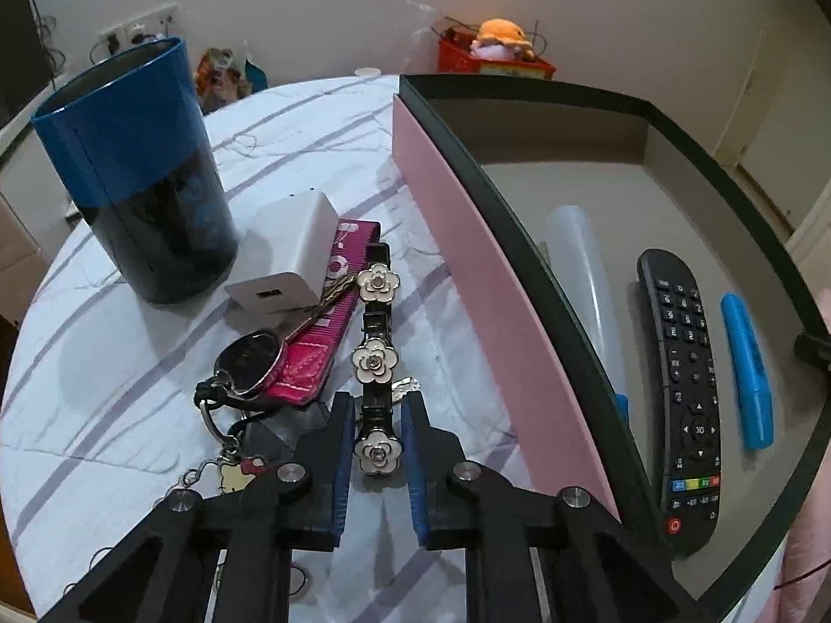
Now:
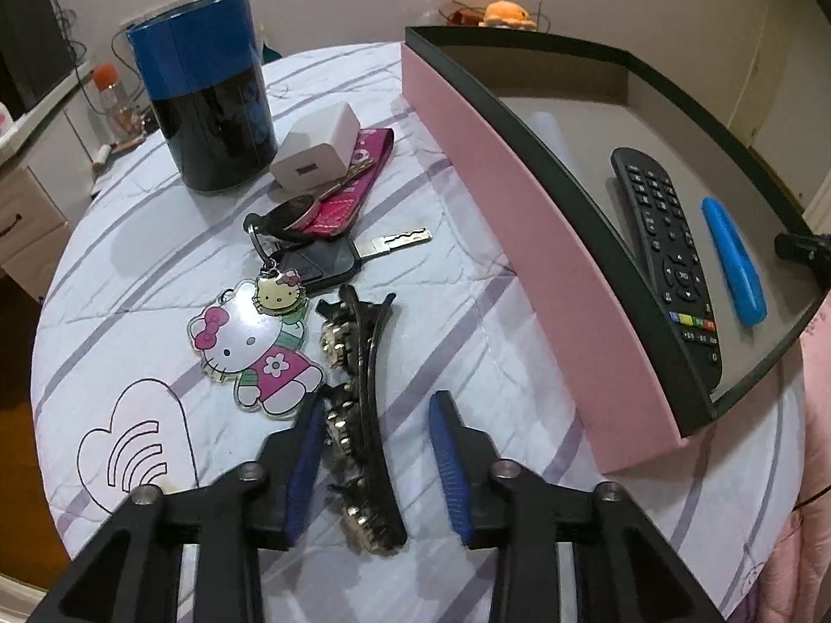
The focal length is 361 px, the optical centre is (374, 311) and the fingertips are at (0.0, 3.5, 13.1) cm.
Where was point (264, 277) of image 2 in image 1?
[227, 463]
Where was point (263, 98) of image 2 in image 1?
[213, 191]
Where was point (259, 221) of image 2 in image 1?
[210, 392]
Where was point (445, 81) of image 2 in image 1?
[440, 156]
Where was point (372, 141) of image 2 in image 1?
[353, 243]
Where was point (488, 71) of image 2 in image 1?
[488, 130]
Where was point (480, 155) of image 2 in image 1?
[480, 272]
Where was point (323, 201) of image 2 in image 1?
[290, 342]
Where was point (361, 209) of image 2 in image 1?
[336, 354]
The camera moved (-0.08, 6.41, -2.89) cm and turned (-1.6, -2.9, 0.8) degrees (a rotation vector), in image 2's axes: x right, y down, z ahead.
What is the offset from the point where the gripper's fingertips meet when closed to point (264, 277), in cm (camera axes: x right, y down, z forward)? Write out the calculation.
Same point in image 1: (227, 463)
Lens distortion: too large to triangulate
Depth by eye ≈ 14.7 cm
Right of the camera ≈ -4.7 cm
Down from the camera ≈ -1.4 cm
From the fingertips = (right, down, depth) - fingertips = (-4.7, -1.4, 14.7) - (0.0, 3.5, 13.1) = (-4.7, -4.9, 1.6) cm
Would closing now pinch that exact spot? no
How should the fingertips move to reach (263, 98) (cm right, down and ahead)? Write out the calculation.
Same point in image 1: (213, 191)
Lens distortion: too large to triangulate
Depth by eye ≈ 16.9 cm
Right of the camera ≈ -6.2 cm
Down from the camera ≈ -11.9 cm
From the fingertips = (right, down, depth) - fingertips = (-6.2, -11.9, 16.9) - (0.0, 3.5, 13.1) = (-6.2, -15.4, 3.8) cm
Would closing now pinch that exact spot? no
